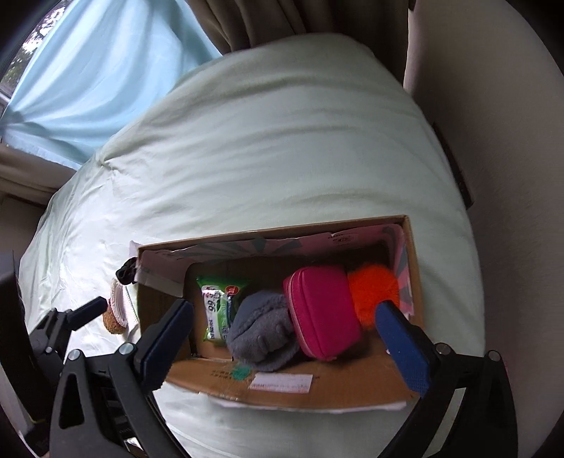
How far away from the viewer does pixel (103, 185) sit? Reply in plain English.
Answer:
Somewhere near 0.485 m.
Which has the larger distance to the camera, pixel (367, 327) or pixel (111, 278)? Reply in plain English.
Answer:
Farther: pixel (111, 278)
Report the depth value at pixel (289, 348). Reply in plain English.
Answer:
About 0.214 m.
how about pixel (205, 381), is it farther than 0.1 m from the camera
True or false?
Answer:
True.
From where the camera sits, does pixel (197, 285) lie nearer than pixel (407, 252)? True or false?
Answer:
False.
